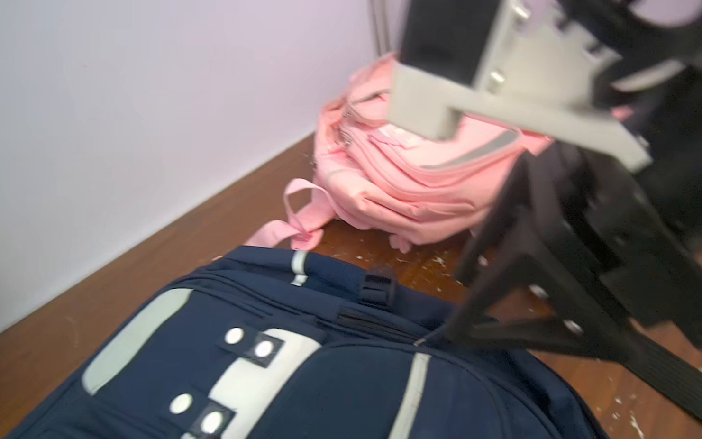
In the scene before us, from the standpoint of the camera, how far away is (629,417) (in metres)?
0.19

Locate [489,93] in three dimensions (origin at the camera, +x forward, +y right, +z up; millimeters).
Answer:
(105, 47, 39)

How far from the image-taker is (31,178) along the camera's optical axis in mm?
426

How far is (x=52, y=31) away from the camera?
1.350ft

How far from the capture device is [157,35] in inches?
18.79

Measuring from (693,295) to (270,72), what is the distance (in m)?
0.61

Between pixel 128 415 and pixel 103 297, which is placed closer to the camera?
pixel 128 415

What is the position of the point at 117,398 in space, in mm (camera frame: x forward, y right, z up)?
(256, -183, -133)

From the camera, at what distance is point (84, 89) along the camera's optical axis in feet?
1.45

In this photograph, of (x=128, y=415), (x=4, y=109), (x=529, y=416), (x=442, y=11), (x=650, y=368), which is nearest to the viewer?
(x=442, y=11)

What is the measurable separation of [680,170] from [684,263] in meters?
0.03

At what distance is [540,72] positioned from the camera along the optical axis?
0.10 m

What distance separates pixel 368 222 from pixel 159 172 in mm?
354

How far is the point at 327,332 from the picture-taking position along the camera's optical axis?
249 millimetres

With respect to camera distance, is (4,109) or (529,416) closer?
(529,416)

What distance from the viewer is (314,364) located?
221 millimetres

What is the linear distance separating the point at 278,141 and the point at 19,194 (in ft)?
1.17
